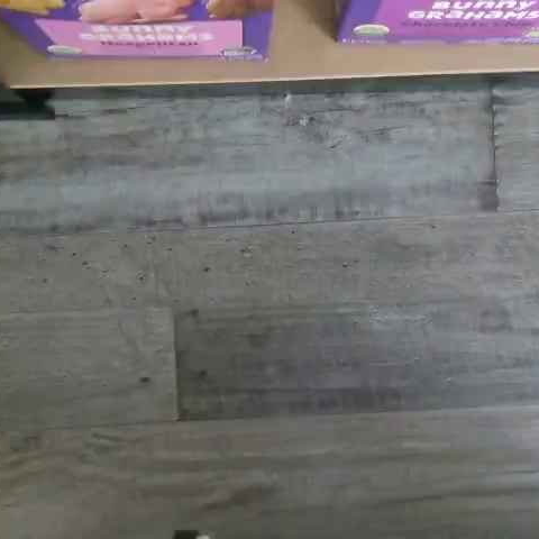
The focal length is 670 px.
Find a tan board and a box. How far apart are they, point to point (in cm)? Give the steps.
Tan board: at (307, 53), depth ≈ 42.9 cm
Box: at (65, 28), depth ≈ 35.8 cm
Gap across the image ≈ 13.3 cm
Depth gap = 42.9 − 35.8 = 7.1 cm
Distance = √(gap across the image² + depth gap²) = √(13.3² + 7.1²) = 15.1 cm
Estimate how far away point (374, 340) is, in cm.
49.9
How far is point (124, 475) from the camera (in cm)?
50.4
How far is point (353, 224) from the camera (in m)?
0.498
